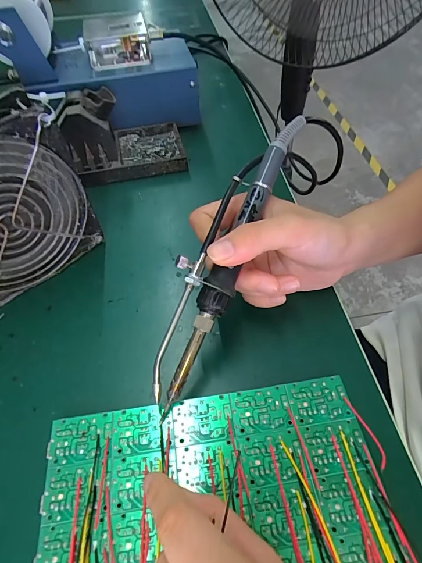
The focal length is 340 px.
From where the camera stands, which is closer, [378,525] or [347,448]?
[378,525]

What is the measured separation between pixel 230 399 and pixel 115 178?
25.4 centimetres

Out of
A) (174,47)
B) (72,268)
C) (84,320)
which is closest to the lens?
(84,320)

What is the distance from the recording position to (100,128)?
31.8 centimetres

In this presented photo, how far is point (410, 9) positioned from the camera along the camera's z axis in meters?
0.501

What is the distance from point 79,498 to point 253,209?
18.8 centimetres

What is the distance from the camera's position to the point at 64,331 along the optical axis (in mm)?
248

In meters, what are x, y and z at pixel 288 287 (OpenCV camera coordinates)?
(0.051, 0.004, 0.221)

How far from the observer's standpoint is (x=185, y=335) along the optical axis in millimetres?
242

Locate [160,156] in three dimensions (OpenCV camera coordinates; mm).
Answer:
(-55, -138, 369)

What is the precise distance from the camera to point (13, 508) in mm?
186

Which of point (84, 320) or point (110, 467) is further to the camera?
point (84, 320)

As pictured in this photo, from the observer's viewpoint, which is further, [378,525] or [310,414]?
[310,414]

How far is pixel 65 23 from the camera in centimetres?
65.5

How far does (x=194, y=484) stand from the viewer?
0.580ft

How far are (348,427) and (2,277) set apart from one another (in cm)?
25.5

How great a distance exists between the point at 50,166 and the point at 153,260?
0.103 meters

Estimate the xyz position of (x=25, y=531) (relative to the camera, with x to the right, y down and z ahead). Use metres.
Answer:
(-0.099, 0.133, 0.179)

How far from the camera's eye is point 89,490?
6.94 inches

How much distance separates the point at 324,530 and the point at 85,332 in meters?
0.188

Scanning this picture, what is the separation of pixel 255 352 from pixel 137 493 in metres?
0.119

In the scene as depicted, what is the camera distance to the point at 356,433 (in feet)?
0.621

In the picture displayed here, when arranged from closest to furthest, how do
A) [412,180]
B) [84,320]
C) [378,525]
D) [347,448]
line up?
[378,525]
[347,448]
[84,320]
[412,180]
